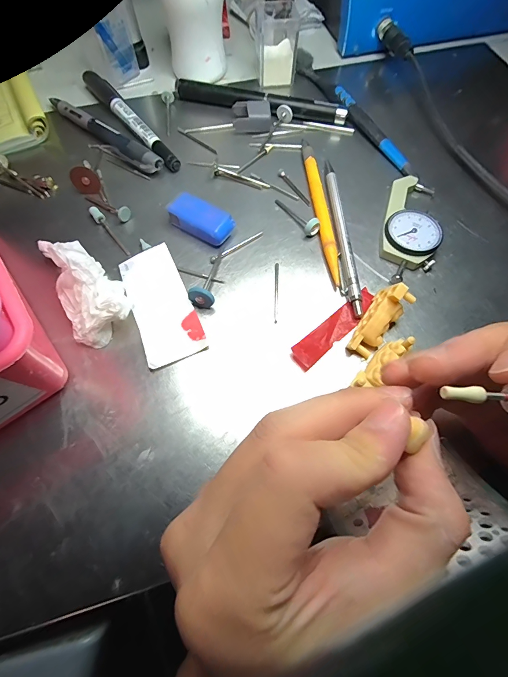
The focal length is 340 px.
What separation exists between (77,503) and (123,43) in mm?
361

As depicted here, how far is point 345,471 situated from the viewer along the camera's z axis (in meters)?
0.091

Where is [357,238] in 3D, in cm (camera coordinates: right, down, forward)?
(7.4, -7.1, 23.8)

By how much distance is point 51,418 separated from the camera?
18.3 centimetres

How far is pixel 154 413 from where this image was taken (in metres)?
0.187

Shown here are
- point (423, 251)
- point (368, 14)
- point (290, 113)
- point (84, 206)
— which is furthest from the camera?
point (368, 14)

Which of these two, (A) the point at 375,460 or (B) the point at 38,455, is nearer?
(A) the point at 375,460

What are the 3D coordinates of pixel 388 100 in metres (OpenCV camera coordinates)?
(0.132, -0.233, 0.330)

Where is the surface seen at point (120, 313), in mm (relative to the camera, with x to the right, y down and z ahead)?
(-76, -14, 192)

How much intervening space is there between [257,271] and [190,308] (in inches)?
2.06

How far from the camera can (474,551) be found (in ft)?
0.425

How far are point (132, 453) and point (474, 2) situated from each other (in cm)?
49.1

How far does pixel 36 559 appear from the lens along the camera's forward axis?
0.523 feet

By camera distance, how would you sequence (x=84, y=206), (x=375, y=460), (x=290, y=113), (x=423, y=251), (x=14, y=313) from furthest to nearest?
(x=290, y=113) → (x=84, y=206) → (x=423, y=251) → (x=14, y=313) → (x=375, y=460)

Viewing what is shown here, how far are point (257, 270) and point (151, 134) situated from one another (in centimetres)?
14.7

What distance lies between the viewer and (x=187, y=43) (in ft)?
0.924

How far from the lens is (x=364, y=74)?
1.143ft

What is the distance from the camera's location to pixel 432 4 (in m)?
0.317

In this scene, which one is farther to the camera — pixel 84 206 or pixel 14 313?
pixel 84 206

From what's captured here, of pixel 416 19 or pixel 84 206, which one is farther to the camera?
pixel 416 19

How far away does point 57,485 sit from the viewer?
0.566 ft

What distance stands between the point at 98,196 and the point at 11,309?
147 millimetres

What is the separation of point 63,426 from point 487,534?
0.206 m
